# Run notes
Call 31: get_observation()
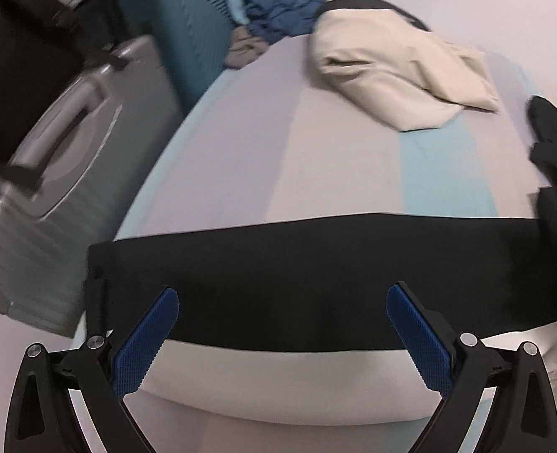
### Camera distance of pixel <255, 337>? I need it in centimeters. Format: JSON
{"estimate_cm": 18.4}

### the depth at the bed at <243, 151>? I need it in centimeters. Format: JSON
{"estimate_cm": 31.0}

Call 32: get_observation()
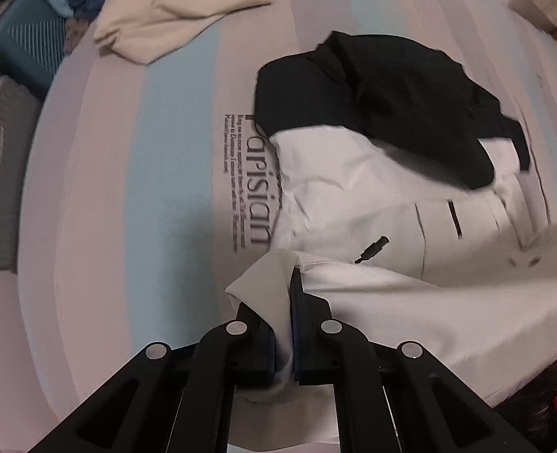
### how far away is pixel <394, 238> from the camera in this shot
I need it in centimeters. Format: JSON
{"estimate_cm": 32.2}

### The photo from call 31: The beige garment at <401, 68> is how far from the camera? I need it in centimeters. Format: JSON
{"estimate_cm": 29.5}

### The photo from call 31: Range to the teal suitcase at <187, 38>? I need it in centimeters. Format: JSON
{"estimate_cm": 33.9}

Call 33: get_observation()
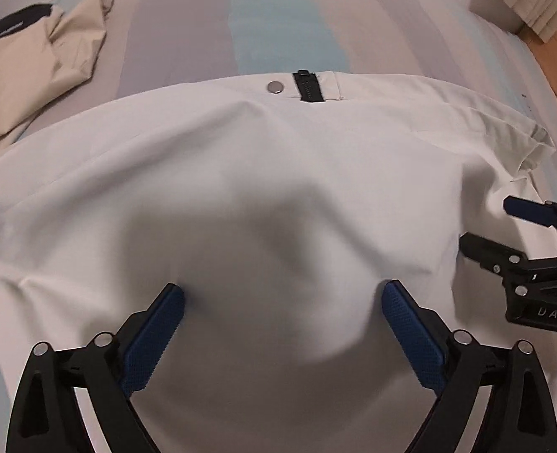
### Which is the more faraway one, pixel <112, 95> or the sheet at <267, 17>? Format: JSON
{"estimate": "sheet at <267, 17>"}

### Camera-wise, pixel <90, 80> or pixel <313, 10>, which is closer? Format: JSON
{"estimate": "pixel <90, 80>"}

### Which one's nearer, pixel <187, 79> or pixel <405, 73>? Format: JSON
{"estimate": "pixel <187, 79>"}

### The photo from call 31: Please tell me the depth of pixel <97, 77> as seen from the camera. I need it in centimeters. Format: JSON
{"estimate_cm": 22.4}

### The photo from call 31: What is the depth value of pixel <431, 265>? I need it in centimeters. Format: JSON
{"estimate_cm": 20.8}

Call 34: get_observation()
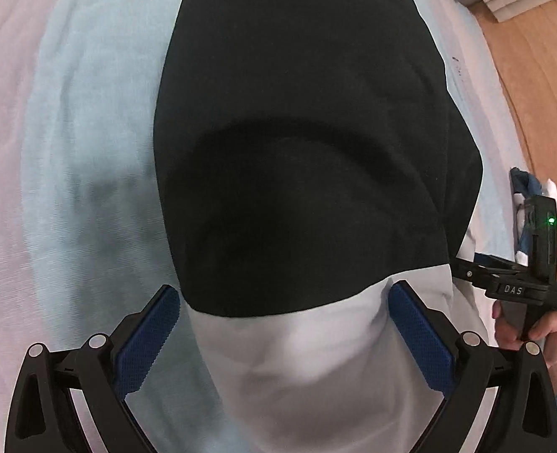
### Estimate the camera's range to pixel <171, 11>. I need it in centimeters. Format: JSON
{"estimate_cm": 12.9}

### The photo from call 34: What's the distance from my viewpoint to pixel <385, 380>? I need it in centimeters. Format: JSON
{"estimate_cm": 9.3}

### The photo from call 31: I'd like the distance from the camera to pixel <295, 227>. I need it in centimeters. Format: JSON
{"estimate_cm": 23.4}

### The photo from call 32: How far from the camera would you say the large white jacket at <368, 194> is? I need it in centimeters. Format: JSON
{"estimate_cm": 31.1}

